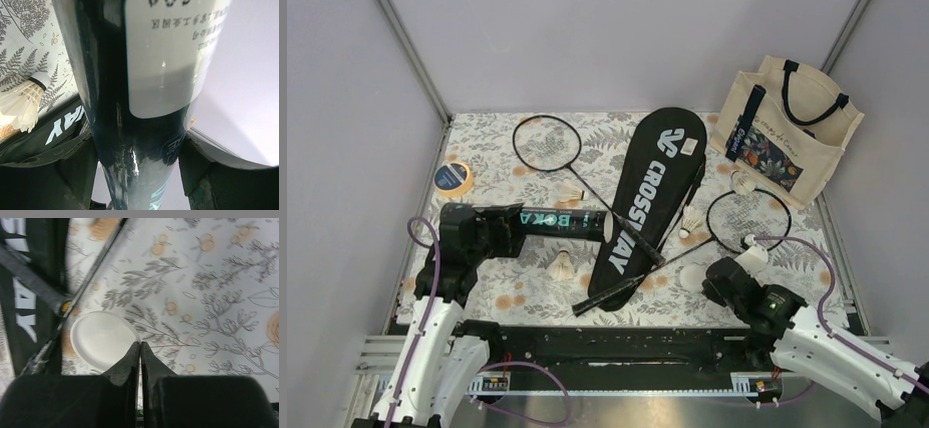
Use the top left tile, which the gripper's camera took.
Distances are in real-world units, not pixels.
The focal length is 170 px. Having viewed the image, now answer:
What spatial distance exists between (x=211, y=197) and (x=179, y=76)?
0.05 meters

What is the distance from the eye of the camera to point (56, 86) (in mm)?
302

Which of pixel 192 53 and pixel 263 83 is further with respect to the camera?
pixel 263 83

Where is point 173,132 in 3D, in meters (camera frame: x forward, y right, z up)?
(0.090, 0.017, -0.014)

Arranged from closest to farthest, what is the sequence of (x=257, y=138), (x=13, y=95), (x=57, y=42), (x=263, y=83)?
1. (x=13, y=95)
2. (x=57, y=42)
3. (x=263, y=83)
4. (x=257, y=138)

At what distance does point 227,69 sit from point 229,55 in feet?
0.20

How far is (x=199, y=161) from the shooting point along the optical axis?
8.7 centimetres

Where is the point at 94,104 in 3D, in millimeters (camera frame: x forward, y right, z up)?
(78, -21, 1)

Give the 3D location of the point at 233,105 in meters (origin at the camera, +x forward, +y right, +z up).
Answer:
(0.735, 0.406, 0.004)

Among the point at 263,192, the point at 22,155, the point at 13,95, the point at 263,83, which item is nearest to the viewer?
the point at 263,192

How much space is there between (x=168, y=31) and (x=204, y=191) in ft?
0.24

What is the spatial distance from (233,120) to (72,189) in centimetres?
85.5

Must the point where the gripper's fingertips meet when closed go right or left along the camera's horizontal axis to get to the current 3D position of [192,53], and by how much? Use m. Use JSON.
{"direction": "right", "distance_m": 0.021}

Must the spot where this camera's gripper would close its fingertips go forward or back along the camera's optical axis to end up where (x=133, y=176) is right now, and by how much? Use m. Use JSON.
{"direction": "back", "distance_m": 0.041}

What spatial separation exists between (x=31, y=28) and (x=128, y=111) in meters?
0.22

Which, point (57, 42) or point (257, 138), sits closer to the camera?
point (57, 42)

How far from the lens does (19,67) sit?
0.742 ft

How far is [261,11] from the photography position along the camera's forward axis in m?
0.46

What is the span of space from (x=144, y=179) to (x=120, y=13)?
9.8 centimetres

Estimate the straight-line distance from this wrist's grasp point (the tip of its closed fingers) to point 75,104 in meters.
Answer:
0.26

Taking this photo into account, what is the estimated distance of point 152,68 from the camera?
6.1cm

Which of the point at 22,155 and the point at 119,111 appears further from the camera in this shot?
the point at 22,155

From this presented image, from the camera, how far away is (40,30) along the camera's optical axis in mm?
223

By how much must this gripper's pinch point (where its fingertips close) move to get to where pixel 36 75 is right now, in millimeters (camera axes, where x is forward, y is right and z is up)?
(92, -147, 63)

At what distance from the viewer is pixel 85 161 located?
10.2 centimetres

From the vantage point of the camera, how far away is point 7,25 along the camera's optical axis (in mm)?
189

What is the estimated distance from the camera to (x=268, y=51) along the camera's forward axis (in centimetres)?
50.9
